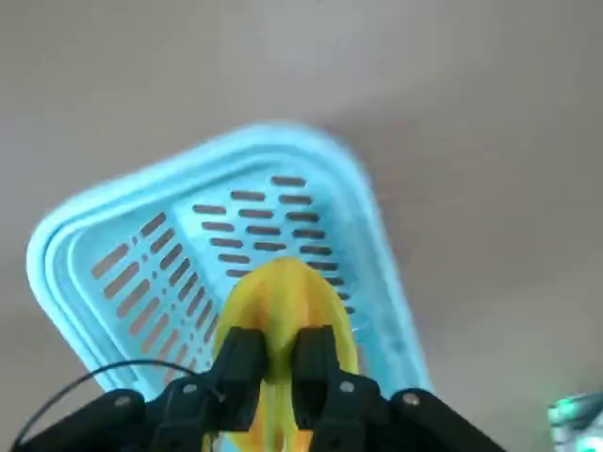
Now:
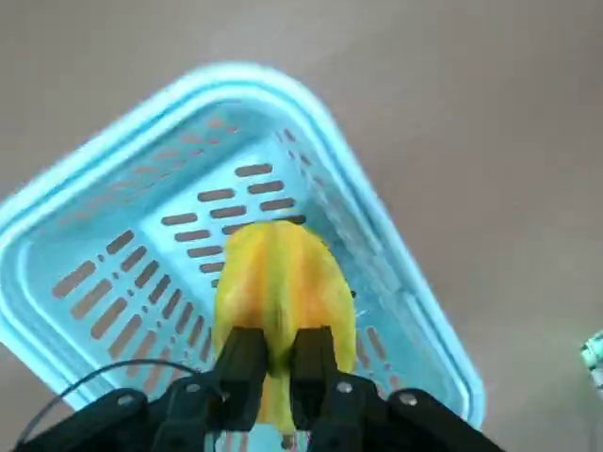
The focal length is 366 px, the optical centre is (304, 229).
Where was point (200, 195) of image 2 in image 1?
[232, 192]
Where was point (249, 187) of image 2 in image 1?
[279, 197]
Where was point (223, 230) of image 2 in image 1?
[248, 228]
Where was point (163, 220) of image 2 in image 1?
[194, 207]
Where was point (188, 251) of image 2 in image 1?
[212, 240]
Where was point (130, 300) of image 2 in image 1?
[153, 282]
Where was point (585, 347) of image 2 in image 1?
[553, 406]
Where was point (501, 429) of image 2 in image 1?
out of view
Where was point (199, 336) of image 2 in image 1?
[205, 319]
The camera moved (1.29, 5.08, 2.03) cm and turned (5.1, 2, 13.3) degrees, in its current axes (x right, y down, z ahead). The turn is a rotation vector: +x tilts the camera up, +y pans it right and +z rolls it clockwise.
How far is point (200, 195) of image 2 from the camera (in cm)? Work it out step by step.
In image 1: (232, 192)
Lens distortion: small
Corrected for the turn = (232, 192) rotated by (-5.1, -2, -13.3) degrees = (216, 243)
Disparity in y = 243 − 195 = 48 px
Pixels from centre = 243 − 229 = 14 px
Depth = (focal length × move down − pixels from centre × move ahead) ÷ disparity = (366 × 5.08 − 14 × 2.03) ÷ 48 = (1859.28 − 28.42) ÷ 48 = 1830.86 ÷ 48 = 38.1 cm
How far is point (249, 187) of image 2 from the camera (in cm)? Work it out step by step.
In image 1: (279, 197)
Lens distortion: small
Corrected for the turn = (279, 197) rotated by (-5.1, -2, -13.3) degrees = (263, 237)
Disparity in y = 237 − 187 = 50 px
Pixels from centre = 237 − 229 = 8 px
Depth = (focal length × move down − pixels from centre × move ahead) ÷ disparity = (366 × 5.08 − 8 × 2.03) ÷ 50 = (1859.28 − 16.24) ÷ 50 = 1843.04 ÷ 50 = 36.9 cm
